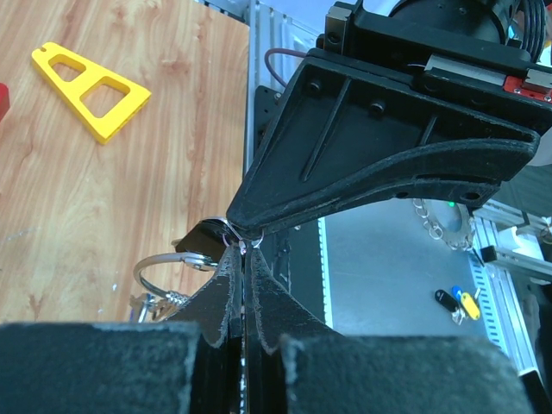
Operator: Is the camera more than 300 millimeters away from the surface at column 285, row 266?
(A) No (B) Yes
Robot: (B) Yes
Operator: Length of the straight line joining the surface at column 166, row 35 and the surface at column 300, row 202?
(A) 273 millimeters (B) 482 millimeters
Robot: (B) 482 millimeters
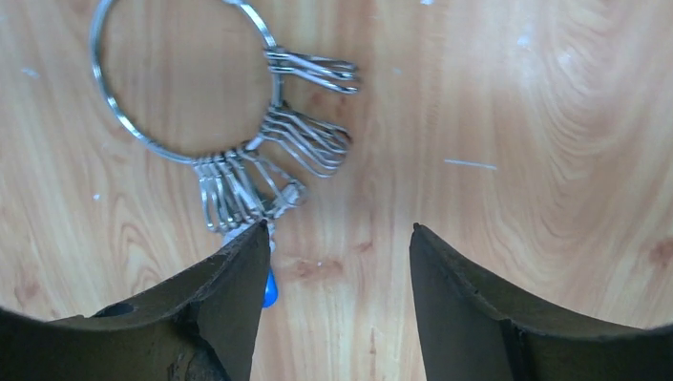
Operator: Is the camera more than 310 millimeters away from the surface at column 72, row 2?
(A) No (B) Yes
Robot: (A) No
Operator: Length of the straight line joining the surface at column 333, row 212 and the surface at column 88, row 166?
(A) 176 millimeters (B) 123 millimeters (C) 251 millimeters
Robot: (B) 123 millimeters
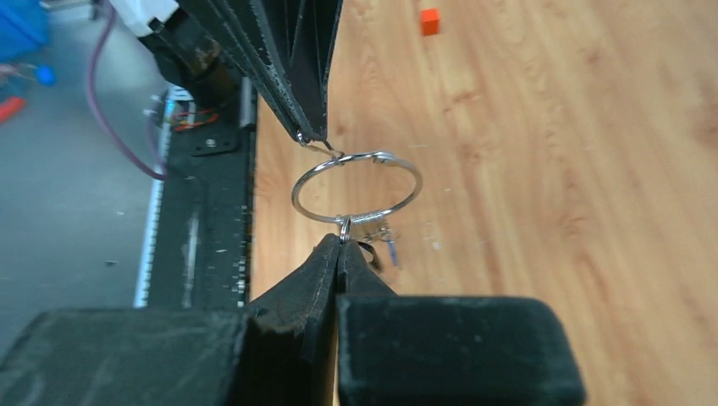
Operator: Is the camera more than 700 millimeters away from the surface at column 601, row 269?
(A) Yes (B) No
Robot: (B) No
Operator: Length of the straight line joining the surface at column 601, row 269 and the surface at column 112, row 61?
(A) 1325 millimeters (B) 766 millimeters
Robot: (B) 766 millimeters
